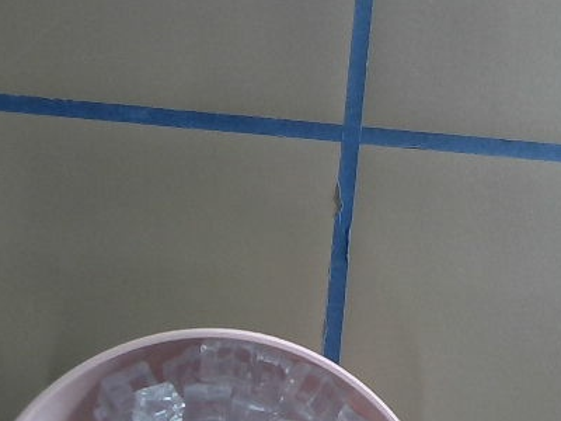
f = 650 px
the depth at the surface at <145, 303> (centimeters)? approx. 37.2 centimeters
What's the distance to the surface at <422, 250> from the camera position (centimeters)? approx. 36.7 centimeters
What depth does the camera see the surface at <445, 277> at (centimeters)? approx. 36.7 centimeters
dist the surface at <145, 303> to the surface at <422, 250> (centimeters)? approx. 15.9 centimeters
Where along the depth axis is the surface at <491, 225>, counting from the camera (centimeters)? approx. 36.5 centimeters
